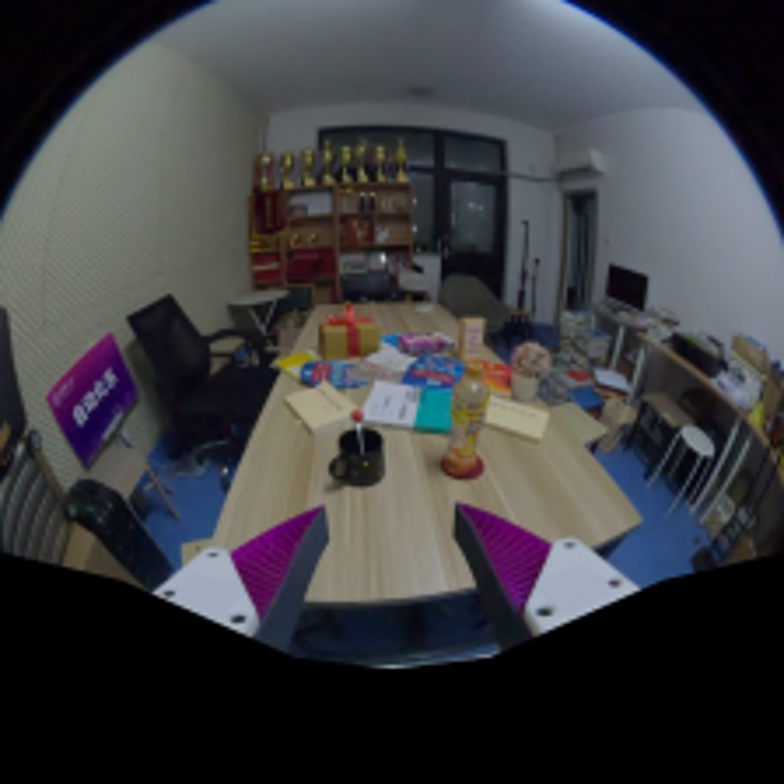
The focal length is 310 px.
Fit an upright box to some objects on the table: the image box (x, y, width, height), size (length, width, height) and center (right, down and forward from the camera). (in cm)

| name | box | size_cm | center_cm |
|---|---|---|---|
| black mug | [329, 427, 56, 59] | [10.5, 8.9, 7.5] | [-6.7, 12.8, 57.6] |

